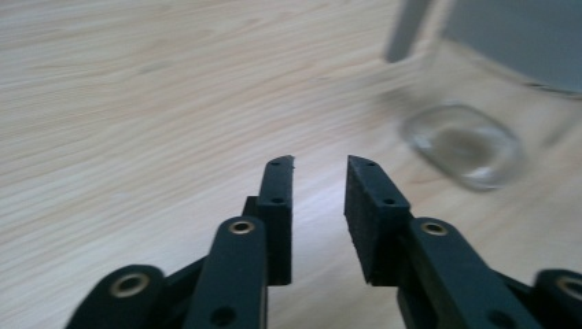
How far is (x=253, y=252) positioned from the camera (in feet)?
0.205

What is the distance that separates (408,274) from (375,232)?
13 millimetres

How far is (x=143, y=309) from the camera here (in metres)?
0.051

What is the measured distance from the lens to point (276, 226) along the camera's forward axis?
3.09 inches

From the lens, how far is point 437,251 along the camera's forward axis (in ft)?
0.205

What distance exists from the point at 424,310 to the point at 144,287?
0.191 ft

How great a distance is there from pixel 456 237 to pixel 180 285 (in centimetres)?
6.2

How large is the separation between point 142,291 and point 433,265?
56 millimetres

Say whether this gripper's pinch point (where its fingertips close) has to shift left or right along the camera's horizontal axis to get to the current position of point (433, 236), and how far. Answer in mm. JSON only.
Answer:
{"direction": "right", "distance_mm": 23}

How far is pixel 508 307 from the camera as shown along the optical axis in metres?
0.048

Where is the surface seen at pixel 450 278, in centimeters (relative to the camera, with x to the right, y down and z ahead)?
(2.9, 2.1, 5.5)

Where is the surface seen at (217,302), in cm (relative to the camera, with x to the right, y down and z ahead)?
(-1.2, 2.3, 5.0)

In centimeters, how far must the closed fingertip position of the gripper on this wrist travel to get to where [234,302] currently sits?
6.8

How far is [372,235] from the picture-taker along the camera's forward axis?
0.258ft

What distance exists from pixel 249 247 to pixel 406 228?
0.127ft

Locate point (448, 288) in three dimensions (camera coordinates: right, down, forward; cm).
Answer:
(2.8, 2.2, 5.2)

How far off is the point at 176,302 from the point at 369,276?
5.0cm

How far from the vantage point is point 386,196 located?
0.080 metres

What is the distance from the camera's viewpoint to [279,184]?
0.288 ft

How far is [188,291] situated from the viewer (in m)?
0.065

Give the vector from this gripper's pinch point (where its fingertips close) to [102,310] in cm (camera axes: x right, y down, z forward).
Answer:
(-4.2, 1.7, -6.3)
